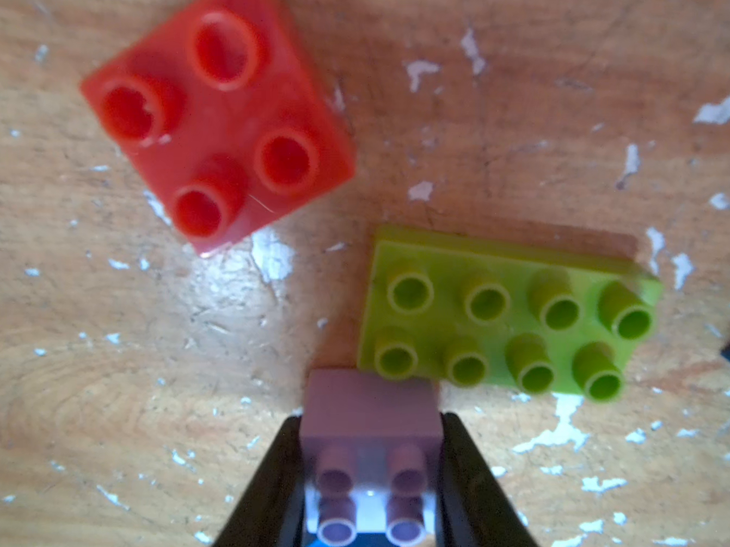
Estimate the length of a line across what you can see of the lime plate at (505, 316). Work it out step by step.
Physical span ≈ 6.0 cm
Edge pixels: (366, 297), (643, 339)
Apparent span = sqrt((643 - 366)^2 + (339 - 297)^2) = 280 px
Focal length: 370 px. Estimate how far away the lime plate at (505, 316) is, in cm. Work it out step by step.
Depth = focal length * physical span / apparent span = 370 * 6.0 / 280 = 7.9 cm
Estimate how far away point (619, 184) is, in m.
0.082
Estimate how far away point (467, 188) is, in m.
0.081
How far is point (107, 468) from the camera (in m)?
0.111
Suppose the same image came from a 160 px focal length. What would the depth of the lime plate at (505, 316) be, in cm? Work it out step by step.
Depth = focal length * physical span / apparent span = 160 * 6.0 / 280 = 3.4 cm
